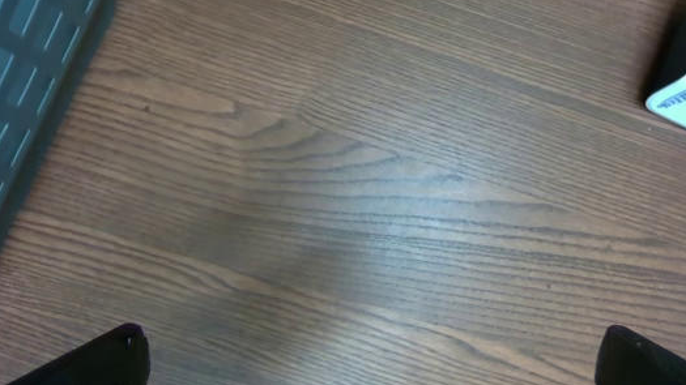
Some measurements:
Question: How far away does point <196, 264> sit from the point where this was shot?
Answer: 32.5 centimetres

Question: Estimate depth: point <520, 208>.
Answer: 33.9 centimetres

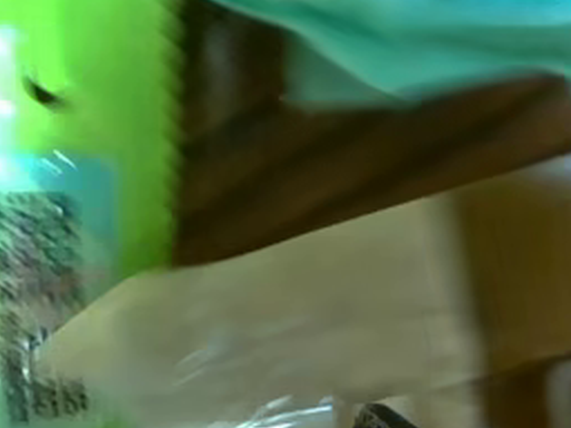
Question: How far away does point <215, 148> sit from the point where this was shot?
Answer: 10.5 centimetres

Question: Estimate depth: point <531, 32>.
Answer: 8.3 centimetres

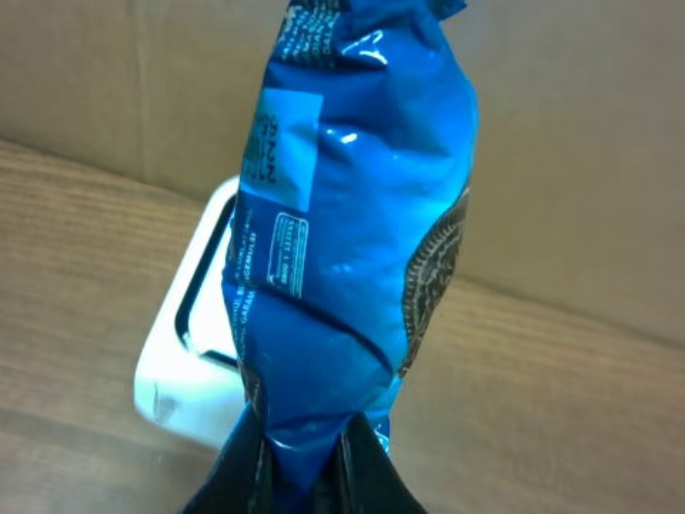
Question: How far away does point <287, 434> sit from the point where this was shot?
Answer: 7.6 centimetres

Question: Estimate depth: point <94, 132>.
Answer: 29.3 centimetres

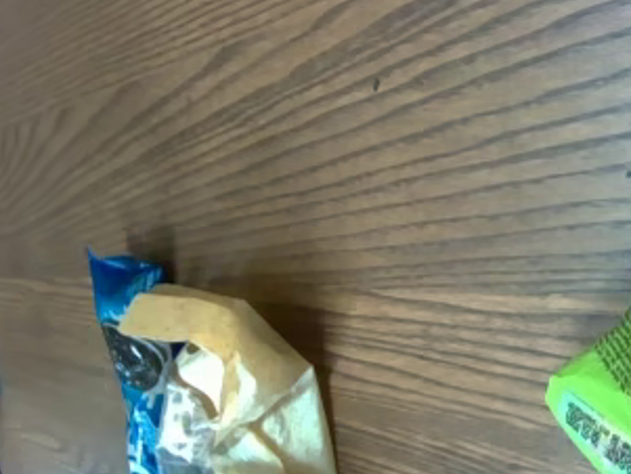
Question: How far away does point <533, 347> sit from the point where this was shot?
Answer: 24.8 centimetres

Question: Estimate depth: point <625, 124>.
Answer: 20.5 centimetres

